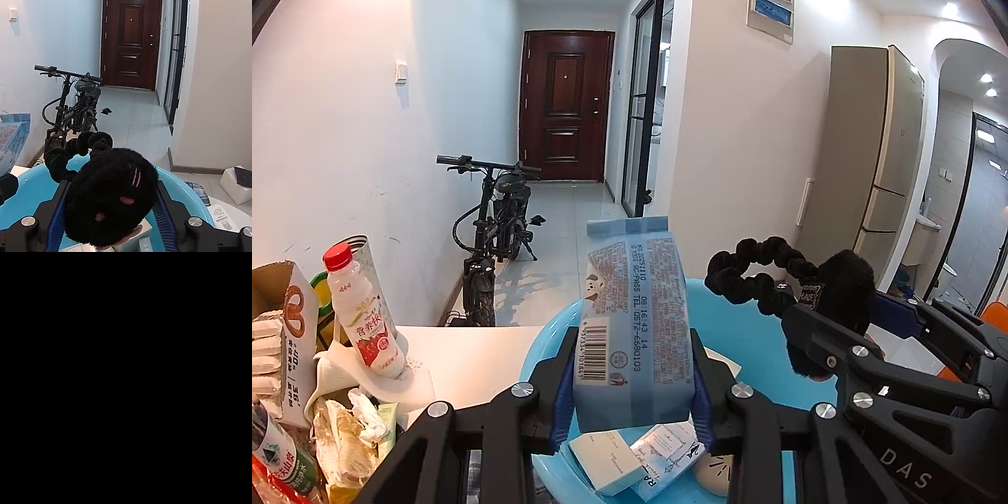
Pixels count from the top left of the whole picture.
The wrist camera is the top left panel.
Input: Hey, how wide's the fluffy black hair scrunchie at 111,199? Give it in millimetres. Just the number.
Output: 51
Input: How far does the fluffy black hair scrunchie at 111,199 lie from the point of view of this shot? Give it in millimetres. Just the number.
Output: 91
